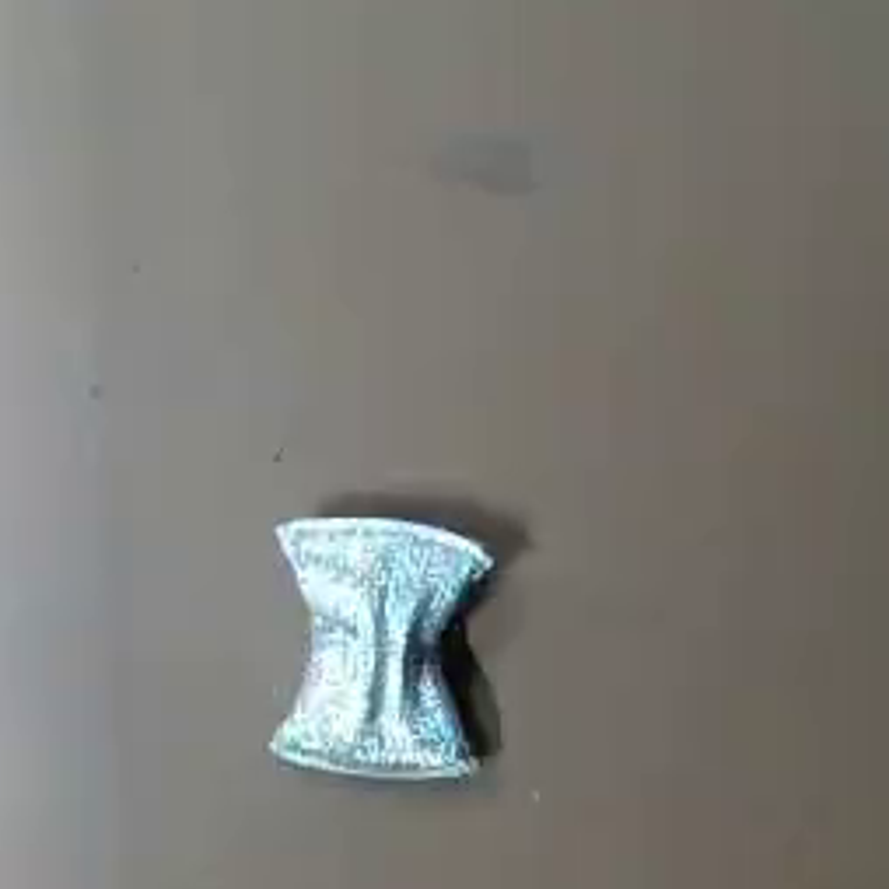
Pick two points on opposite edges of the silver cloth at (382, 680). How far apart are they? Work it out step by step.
Real size ≈ 12.0 cm
Endpoints: (380, 779), (386, 520)
Size in the image = √((386 − 380)² + (779 − 520)²) = 259 px
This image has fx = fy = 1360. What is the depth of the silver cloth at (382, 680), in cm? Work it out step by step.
Distance = focal length × real size ÷ size in the image = 1360 × 12.0 ÷ 259 = 63.0 cm
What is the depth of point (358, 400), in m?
0.60
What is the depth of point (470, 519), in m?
0.61
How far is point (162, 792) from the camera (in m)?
0.63
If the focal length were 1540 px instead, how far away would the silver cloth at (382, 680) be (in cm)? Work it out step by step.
Distance = focal length × real size ÷ size in the image = 1540 × 12.0 ÷ 259 = 71.4 cm
